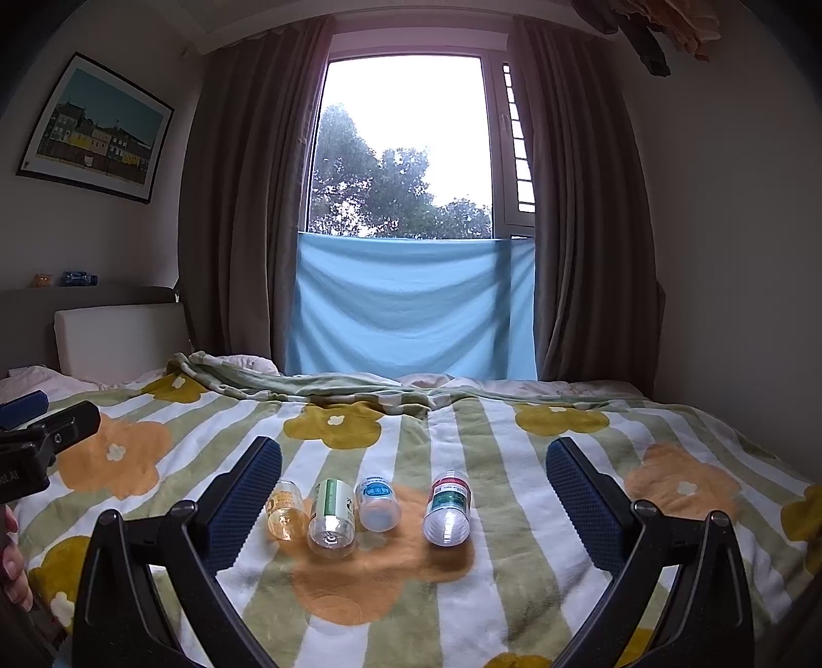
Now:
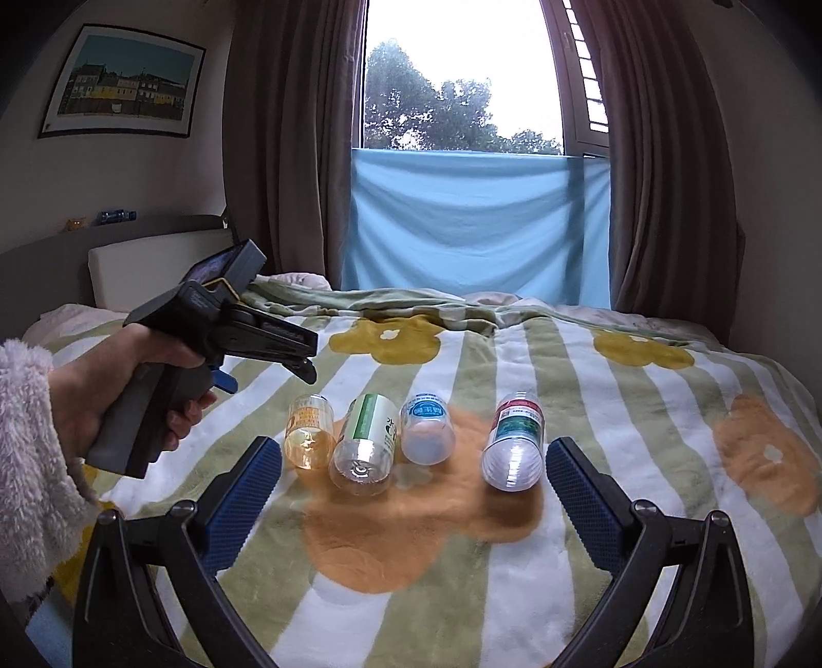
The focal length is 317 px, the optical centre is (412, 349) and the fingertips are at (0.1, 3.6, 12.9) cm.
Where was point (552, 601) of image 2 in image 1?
[488, 617]
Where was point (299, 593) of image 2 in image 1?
[301, 630]
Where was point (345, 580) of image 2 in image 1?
[333, 618]
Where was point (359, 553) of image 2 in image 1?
[340, 599]
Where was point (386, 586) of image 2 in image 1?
[364, 619]
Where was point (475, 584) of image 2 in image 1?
[430, 611]
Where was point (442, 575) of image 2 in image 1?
[405, 607]
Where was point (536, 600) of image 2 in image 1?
[477, 618]
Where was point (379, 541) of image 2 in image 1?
[353, 589]
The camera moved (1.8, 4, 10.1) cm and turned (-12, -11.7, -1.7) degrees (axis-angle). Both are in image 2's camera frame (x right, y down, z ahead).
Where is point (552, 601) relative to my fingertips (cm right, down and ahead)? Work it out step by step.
Same point in image 1: (488, 617)
Lens distortion: too large to triangulate
Depth by eye ≈ 15.6 cm
Right of the camera ≈ 10.0 cm
Down from the camera ≈ 18.0 cm
Offset = (right, down, depth) - fingertips = (10.0, 18.0, 15.6) - (0.1, 3.6, 12.9) = (9.9, 14.4, 2.7) cm
Between the fingers? no
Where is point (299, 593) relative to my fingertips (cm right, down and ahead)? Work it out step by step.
Same point in image 1: (301, 630)
Lens distortion: too large to triangulate
Depth by eye ≈ 17.9 cm
Right of the camera ≈ -8.7 cm
Down from the camera ≈ 18.8 cm
Offset = (right, down, depth) - fingertips = (-8.7, 18.8, 17.9) - (0.1, 3.6, 12.9) = (-8.8, 15.2, 5.0) cm
Between the fingers? no
